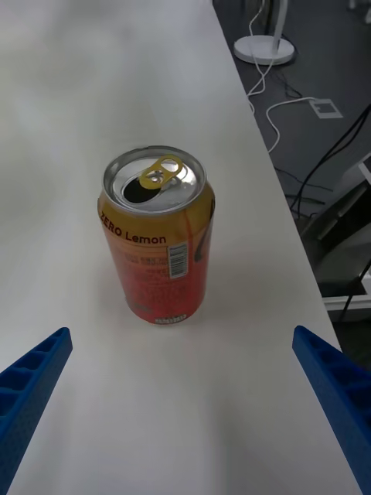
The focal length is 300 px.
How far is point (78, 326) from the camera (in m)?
0.242
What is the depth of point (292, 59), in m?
2.319
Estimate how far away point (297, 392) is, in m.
0.211
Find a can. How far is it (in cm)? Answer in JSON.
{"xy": [156, 220], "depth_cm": 14.5}
